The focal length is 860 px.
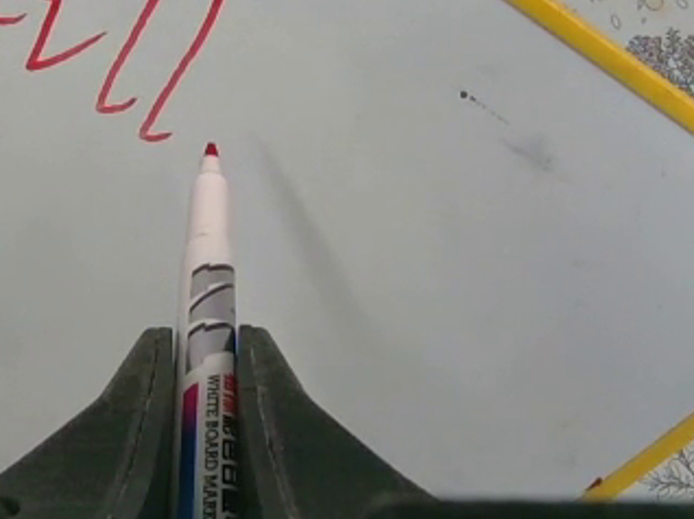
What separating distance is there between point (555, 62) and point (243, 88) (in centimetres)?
8.1

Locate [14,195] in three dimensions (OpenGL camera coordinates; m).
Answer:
(-0.105, 0.020, -0.258)

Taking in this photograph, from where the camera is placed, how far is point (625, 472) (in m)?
0.267

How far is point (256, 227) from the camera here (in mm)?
251

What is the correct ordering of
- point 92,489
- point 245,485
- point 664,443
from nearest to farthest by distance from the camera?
point 92,489, point 245,485, point 664,443

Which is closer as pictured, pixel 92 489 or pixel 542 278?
pixel 92 489

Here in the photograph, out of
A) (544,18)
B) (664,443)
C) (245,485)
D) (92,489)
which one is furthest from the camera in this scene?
(664,443)

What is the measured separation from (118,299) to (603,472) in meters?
0.156

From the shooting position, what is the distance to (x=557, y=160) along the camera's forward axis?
231 millimetres

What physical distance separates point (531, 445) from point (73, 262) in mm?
151

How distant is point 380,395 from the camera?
0.269 meters

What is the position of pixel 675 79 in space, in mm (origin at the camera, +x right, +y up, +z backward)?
(157, 88, -439)

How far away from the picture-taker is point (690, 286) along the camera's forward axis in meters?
0.240

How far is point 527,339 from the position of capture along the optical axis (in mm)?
253

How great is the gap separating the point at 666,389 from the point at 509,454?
1.91 inches

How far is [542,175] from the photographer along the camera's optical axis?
9.18 inches

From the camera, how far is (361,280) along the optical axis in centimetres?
25.3

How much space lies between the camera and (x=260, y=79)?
0.232m

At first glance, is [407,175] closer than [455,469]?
Yes

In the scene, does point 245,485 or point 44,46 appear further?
point 44,46

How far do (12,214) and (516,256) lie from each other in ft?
0.503

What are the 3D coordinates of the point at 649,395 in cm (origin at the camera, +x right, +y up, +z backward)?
(8.3, -3.8, -25.5)

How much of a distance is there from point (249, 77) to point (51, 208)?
78 mm
